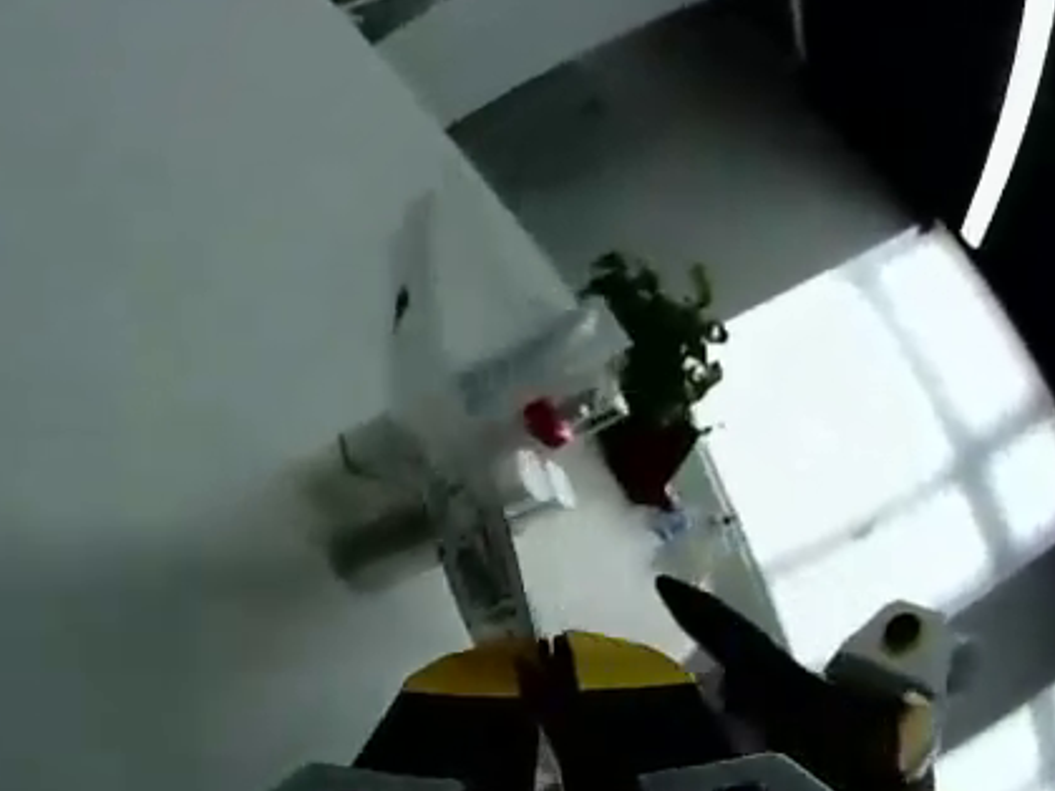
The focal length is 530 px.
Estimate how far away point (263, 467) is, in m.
0.249
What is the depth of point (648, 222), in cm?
285.8
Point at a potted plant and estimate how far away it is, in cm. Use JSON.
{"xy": [665, 371], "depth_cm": 98.9}
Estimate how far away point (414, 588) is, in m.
0.319
